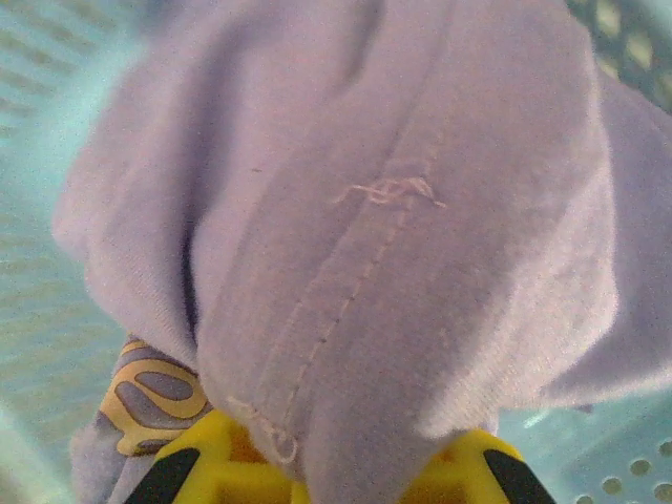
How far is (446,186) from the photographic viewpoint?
0.224 ft

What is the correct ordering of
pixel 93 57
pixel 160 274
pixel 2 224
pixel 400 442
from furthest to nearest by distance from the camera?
pixel 2 224 > pixel 93 57 > pixel 160 274 > pixel 400 442

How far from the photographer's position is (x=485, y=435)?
67 mm

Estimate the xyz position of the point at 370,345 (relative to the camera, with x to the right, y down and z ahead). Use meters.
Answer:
(0.004, 0.014, 0.060)

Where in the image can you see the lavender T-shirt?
(399,210)

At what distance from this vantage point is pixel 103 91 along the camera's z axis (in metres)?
0.203

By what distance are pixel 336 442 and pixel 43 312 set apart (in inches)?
9.40

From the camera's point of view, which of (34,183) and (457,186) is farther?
(34,183)

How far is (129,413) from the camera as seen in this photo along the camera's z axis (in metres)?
0.098

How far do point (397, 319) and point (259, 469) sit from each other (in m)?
0.029

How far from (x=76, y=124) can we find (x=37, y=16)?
5.5cm

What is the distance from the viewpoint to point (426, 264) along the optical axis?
0.211ft

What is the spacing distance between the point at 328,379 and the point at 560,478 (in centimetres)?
21.1

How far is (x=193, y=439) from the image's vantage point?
66 mm

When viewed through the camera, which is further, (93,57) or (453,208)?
(93,57)

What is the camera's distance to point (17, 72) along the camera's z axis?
0.177 metres

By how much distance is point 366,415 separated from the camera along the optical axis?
57 mm

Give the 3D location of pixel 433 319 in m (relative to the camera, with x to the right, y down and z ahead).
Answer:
(0.014, 0.010, 0.060)
